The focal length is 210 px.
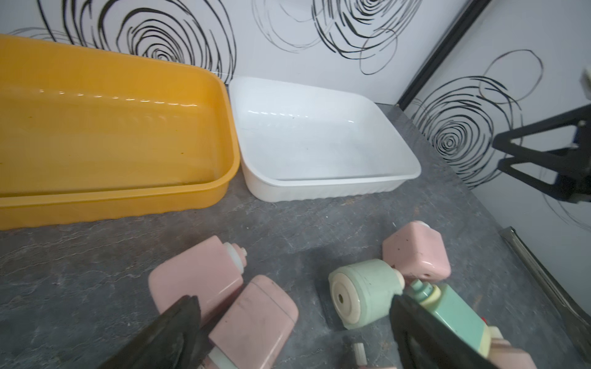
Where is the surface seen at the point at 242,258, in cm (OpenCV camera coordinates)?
(-5.1, 6.8, 20.6)

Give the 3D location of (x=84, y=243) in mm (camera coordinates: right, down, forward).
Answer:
(-233, 60, 230)

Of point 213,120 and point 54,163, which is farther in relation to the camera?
point 213,120

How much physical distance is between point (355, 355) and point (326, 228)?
0.522ft

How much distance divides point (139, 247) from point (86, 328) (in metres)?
0.078

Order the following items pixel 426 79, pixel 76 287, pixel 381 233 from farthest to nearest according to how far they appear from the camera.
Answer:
pixel 426 79, pixel 381 233, pixel 76 287

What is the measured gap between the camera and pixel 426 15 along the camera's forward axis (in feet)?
1.869

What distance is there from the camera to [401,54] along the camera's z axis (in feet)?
2.080

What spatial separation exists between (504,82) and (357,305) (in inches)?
27.39

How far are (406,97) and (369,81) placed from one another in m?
0.187

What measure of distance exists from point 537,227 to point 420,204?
31.8 cm

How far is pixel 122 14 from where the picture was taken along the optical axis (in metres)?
0.372

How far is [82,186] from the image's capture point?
25.8 cm

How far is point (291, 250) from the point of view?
11.93 inches

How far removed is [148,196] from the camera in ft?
0.698

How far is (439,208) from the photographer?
1.550 ft

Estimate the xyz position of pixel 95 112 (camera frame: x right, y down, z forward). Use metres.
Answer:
(-0.308, -0.108, 0.320)

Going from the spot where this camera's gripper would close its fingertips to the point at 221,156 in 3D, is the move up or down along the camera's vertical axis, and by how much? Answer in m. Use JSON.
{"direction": "up", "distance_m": 0.095}

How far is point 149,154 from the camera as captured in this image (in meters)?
0.311

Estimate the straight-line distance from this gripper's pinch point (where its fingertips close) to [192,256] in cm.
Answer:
12.8

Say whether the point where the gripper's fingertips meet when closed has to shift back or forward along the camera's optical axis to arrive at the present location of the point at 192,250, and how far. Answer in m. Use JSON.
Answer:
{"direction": "forward", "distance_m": 0.094}

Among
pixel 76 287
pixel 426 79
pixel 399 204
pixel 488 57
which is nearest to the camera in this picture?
pixel 76 287

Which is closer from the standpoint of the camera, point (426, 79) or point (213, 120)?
point (213, 120)

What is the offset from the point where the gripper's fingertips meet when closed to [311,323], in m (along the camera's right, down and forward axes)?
(0.022, 0.109, 0.161)

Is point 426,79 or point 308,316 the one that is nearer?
point 308,316

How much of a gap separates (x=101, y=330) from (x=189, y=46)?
1.567 ft

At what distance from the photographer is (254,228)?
11.97 inches
